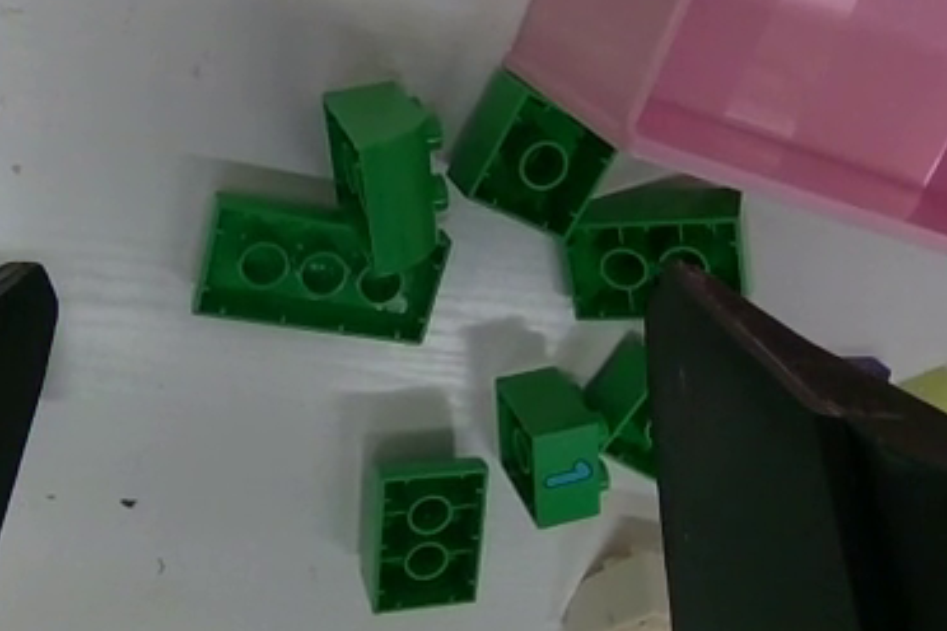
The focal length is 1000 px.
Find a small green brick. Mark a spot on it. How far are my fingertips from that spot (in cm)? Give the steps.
Where the fingertips would meet: at (313, 294), depth ~ 14.9 cm
Small green brick: at (548, 433), depth ~ 27.1 cm
Ahead = object depth - fingertip depth = 27.1 - 14.9 = 12.2 cm
Right of the fingertips ~ 5.9 cm
Down from the fingertips ~ 5.2 cm
Straight-line distance = sqrt(ahead**2 + right**2 + down**2) = sqrt(12.2**2 + 5.9**2 + 5.2**2) = 14.5 cm
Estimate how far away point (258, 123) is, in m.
0.255
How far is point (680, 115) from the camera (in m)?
0.271
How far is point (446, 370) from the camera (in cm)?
29.2
